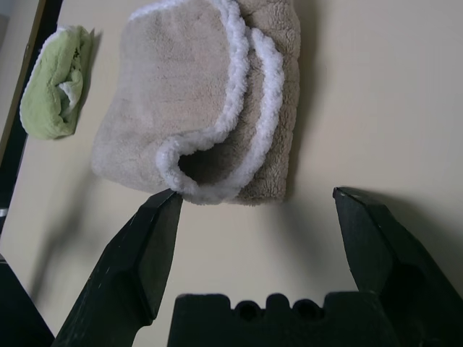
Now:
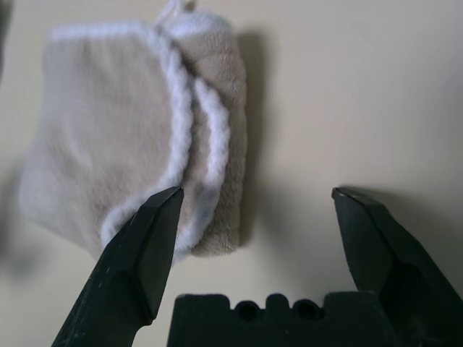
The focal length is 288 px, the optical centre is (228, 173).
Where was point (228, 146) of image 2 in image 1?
[282, 90]
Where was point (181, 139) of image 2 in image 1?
[237, 83]
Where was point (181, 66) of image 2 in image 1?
[239, 17]
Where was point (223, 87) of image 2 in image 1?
[278, 36]
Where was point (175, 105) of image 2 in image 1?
[232, 53]
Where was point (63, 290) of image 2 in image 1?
hidden
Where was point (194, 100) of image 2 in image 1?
[250, 47]
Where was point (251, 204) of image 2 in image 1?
[301, 155]
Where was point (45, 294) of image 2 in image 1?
hidden
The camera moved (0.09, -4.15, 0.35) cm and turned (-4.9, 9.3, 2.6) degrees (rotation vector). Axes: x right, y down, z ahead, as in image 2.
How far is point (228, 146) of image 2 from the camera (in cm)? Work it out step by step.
Match in image 1: (282, 90)
Lens distortion: small
Without the rotation = (282, 90) rotated by (4.9, -9.3, -2.6) degrees = (231, 63)
Shift in y = 63 - 146 = -83 px
Pixels from centre = 63 - 173 = -110 px
Depth = (focal length · move down - pixels from centre · move ahead) / shift = (288 · (-4.15) - (-110) · 0.35) / (-83) = (-1195.2 - (-38.5)) / (-83) = -1156.7 / (-83) = 13.9 cm
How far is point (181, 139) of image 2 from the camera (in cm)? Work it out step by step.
Match in image 1: (237, 83)
Lens distortion: small
Without the rotation = (237, 83) rotated by (4.9, -9.3, -2.6) degrees = (185, 55)
Shift in y = 55 - 139 = -84 px
Pixels from centre = 55 - 173 = -118 px
Depth = (focal length · move down - pixels from centre · move ahead) / shift = (288 · (-4.15) - (-118) · 0.35) / (-84) = (-1195.2 - (-41.3)) / (-84) = -1153.9 / (-84) = 13.7 cm
